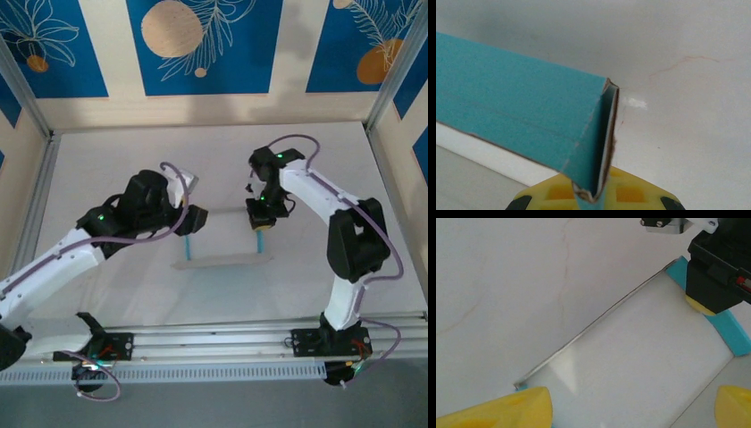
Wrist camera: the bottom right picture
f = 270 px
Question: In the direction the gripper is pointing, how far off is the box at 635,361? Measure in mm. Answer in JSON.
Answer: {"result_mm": 158}

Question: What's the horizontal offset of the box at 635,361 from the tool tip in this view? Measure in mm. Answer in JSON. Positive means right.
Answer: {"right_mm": 4}

